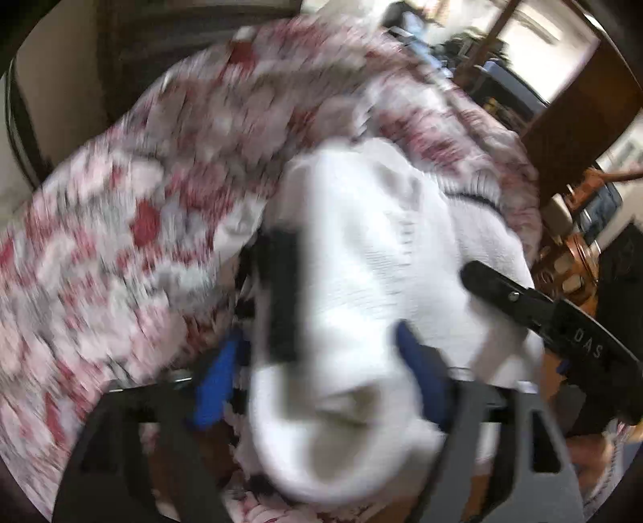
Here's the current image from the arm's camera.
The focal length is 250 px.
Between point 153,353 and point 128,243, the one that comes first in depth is point 153,353.
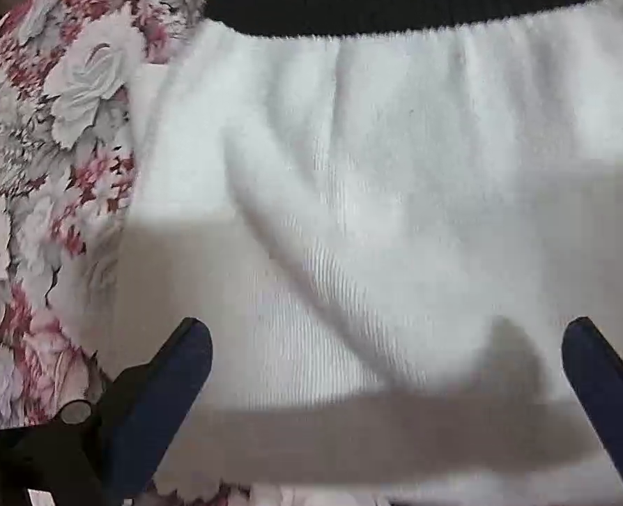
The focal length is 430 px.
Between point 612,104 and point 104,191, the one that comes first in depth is point 612,104.
